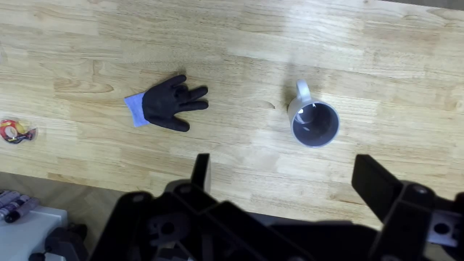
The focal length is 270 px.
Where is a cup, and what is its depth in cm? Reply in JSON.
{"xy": [315, 123], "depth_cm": 57.5}
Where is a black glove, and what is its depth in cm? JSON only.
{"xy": [165, 103], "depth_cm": 59.4}
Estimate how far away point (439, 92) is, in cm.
55.6
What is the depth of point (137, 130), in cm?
64.0
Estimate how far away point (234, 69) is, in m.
0.577
